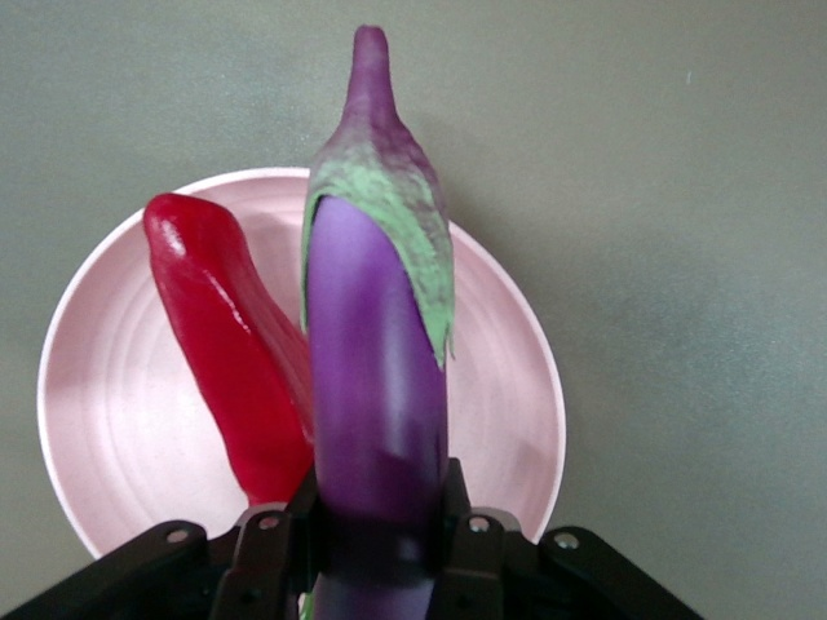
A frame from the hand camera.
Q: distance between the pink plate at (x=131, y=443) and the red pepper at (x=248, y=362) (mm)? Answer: About 92 mm.
